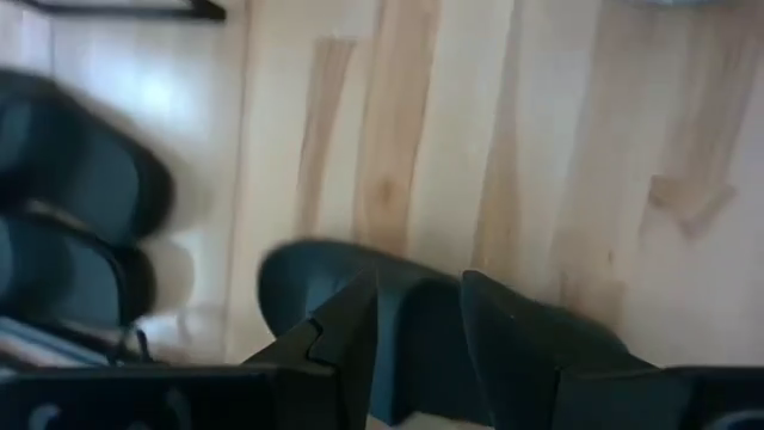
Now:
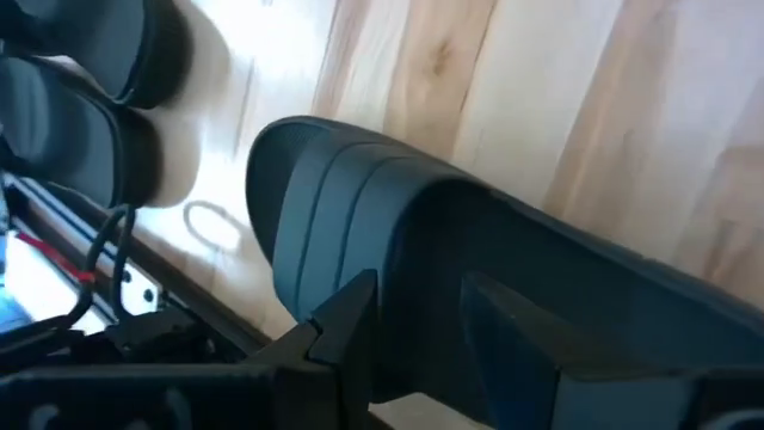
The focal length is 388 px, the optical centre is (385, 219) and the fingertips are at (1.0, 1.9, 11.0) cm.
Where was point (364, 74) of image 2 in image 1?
[331, 205]
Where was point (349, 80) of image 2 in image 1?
[320, 209]
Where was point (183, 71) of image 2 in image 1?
[168, 205]
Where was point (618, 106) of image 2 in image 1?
[498, 217]
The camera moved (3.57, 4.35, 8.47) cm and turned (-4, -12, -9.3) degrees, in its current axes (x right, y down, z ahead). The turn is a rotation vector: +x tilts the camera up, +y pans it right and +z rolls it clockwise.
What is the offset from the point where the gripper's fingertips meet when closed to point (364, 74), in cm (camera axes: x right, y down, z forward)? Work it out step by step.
Same point in image 1: (331, 205)
Lens distortion: small
With the camera's turn undone = (331, 205) rotated by (4, 12, 9.3) degrees = (417, 176)
Disparity in y = 176 - 74 = 102 px
Pixels from centre = 176 - 219 = -43 px
Depth = (focal length × move down - pixels from centre × move ahead) / disparity = (388 × 4.35 - (-43) × 8.47) / 102 = (1687.8 - (-364.21)) / 102 = 2052.01 / 102 = 20.1 cm
Right of the camera = (x - centre x) × depth / focal length = (364 - 385) × 20.1 / 388 = -1.1 cm
Down from the camera = (y - centre y) × depth / focal length = (74 - 219) × 20.1 / 388 = -7.5 cm
From the fingertips = (right, down, depth) - fingertips = (-1.1, -7.5, 20.1) - (1.0, 1.9, 11.0) = (-2.1, -9.4, 9.1) cm
Would the fingertips close on that exact spot? no
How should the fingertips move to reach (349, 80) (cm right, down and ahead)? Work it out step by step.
Same point in image 1: (320, 209)
Lens distortion: small
With the camera's turn undone = (320, 209) rotated by (4, 12, 9.3) degrees = (406, 178)
Disparity in y = 178 - 80 = 98 px
Pixels from centre = 178 - 219 = -41 px
Depth = (focal length × move down - pixels from centre × move ahead) / disparity = (388 × 4.35 - (-41) × 8.47) / 98 = (1687.8 - (-347.27)) / 98 = 2035.07 / 98 = 20.8 cm
Right of the camera = (x - centre x) × depth / focal length = (349 - 385) × 20.8 / 388 = -1.9 cm
Down from the camera = (y - centre y) × depth / focal length = (80 - 219) × 20.8 / 388 = -7.5 cm
From the fingertips = (right, down, depth) - fingertips = (-1.9, -7.5, 20.8) - (1.0, 1.9, 11.0) = (-2.9, -9.4, 9.8) cm
Would the fingertips close on that exact spot? no
